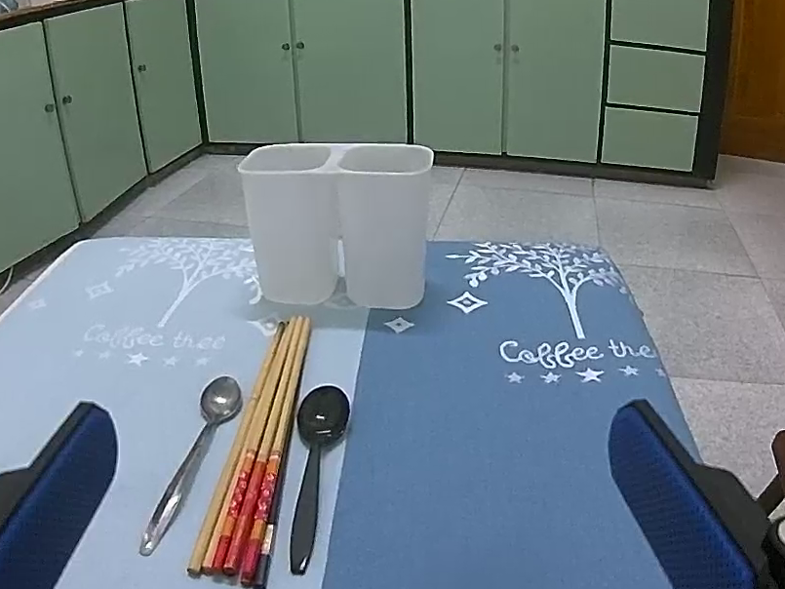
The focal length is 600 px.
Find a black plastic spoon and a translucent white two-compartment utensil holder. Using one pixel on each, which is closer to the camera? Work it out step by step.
Black plastic spoon: pixel (326, 408), depth ≈ 37.6 cm
Translucent white two-compartment utensil holder: pixel (315, 201), depth ≈ 46.4 cm
Comparison: 37.6 < 46.4
Answer: black plastic spoon
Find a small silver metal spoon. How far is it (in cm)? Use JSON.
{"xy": [223, 399], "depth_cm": 39.3}
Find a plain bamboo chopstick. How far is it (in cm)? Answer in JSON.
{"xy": [266, 369], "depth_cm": 42.8}
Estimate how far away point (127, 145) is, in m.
2.056
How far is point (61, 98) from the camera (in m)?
1.692
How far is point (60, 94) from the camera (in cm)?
168.3
